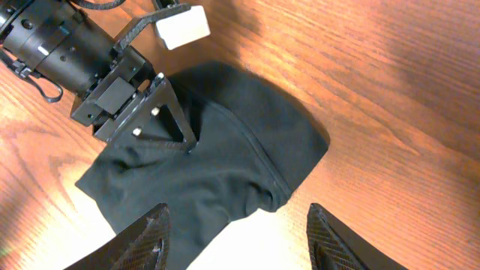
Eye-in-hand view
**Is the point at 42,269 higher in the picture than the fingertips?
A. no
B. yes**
A

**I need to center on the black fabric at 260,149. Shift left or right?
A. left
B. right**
B

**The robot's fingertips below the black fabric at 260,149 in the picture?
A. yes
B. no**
A

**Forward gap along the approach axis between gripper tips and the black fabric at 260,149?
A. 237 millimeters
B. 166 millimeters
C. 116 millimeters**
B

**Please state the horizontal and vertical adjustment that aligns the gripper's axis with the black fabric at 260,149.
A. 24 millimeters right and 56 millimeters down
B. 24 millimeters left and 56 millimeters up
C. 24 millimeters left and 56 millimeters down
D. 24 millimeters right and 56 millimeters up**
A

